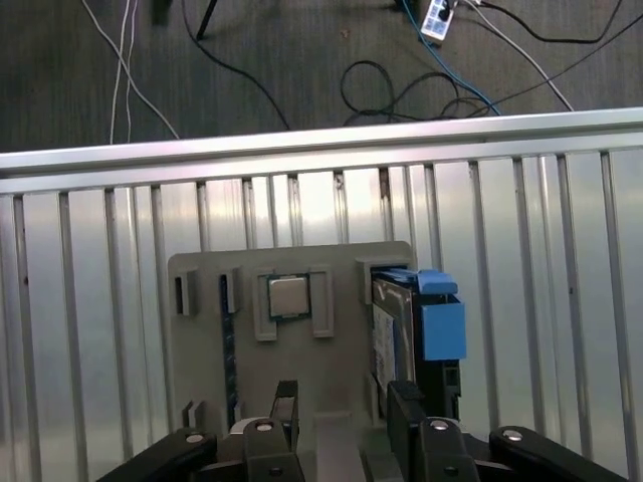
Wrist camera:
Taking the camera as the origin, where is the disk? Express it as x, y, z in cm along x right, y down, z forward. [4.3, 4.2, 22.3]
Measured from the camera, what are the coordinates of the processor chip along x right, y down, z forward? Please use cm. [-2.5, 4.2, 32.8]
